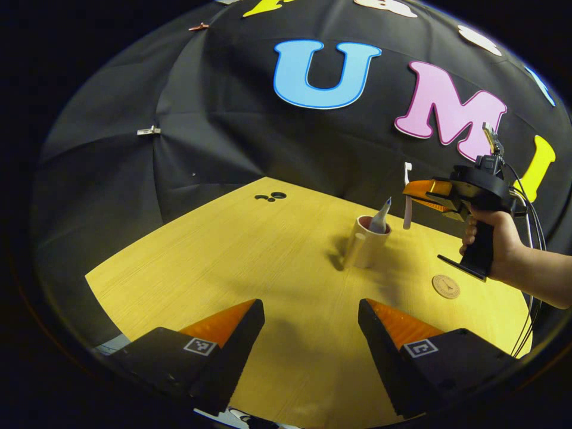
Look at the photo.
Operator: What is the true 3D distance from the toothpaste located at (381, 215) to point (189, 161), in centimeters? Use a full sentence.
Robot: The 3D distance between the toothpaste located at (381, 215) and point (189, 161) comes to 71.2 centimeters.
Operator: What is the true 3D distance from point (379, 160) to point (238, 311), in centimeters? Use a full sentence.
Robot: The 3D distance between point (379, 160) and point (238, 311) comes to 57.3 centimeters.
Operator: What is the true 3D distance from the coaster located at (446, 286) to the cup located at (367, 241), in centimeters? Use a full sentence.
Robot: The 3D distance between the coaster located at (446, 286) and the cup located at (367, 241) comes to 25.7 centimeters.
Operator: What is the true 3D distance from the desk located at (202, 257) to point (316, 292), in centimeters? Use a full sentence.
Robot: The 3D distance between the desk located at (202, 257) and point (316, 292) comes to 22.9 centimeters.
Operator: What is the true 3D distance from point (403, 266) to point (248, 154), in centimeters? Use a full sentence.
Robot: The 3D distance between point (403, 266) and point (248, 154) comes to 68.0 centimeters.
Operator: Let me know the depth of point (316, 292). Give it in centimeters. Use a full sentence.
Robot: From the lens, point (316, 292) is about 30.0 centimeters away.
